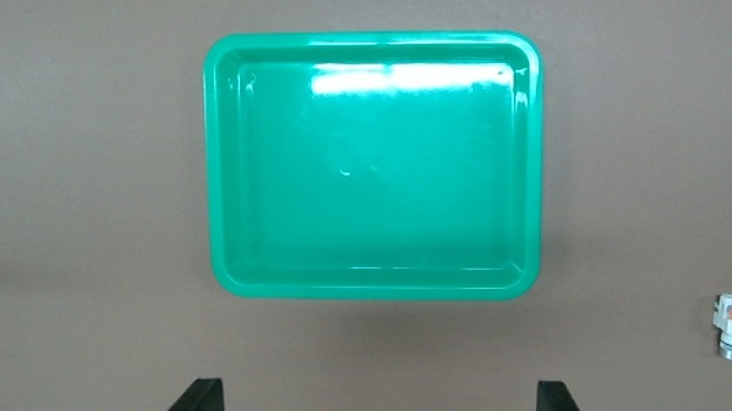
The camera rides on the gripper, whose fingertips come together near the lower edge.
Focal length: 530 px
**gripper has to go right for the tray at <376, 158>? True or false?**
false

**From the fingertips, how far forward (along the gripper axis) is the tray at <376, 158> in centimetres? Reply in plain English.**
The gripper's remaining advance to be level with the tray at <376, 158> is 39.3 cm.

